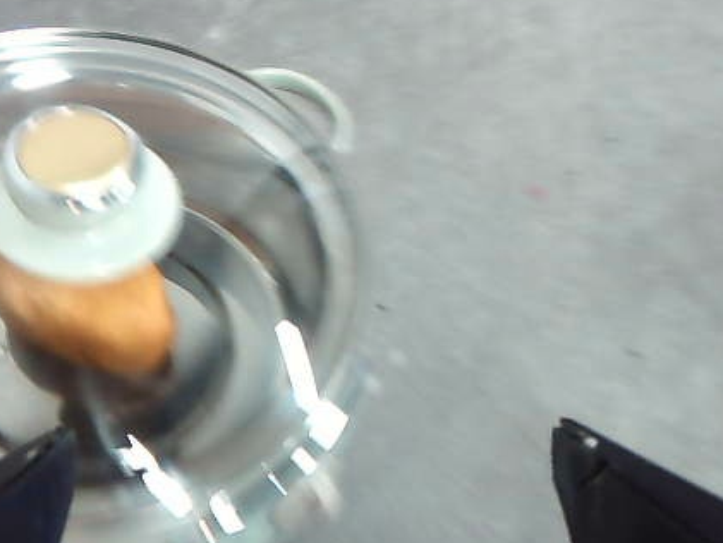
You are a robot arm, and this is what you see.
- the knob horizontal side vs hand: Left.
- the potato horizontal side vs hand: Left.
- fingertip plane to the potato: 20 centimeters.
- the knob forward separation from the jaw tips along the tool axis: 14 centimeters.
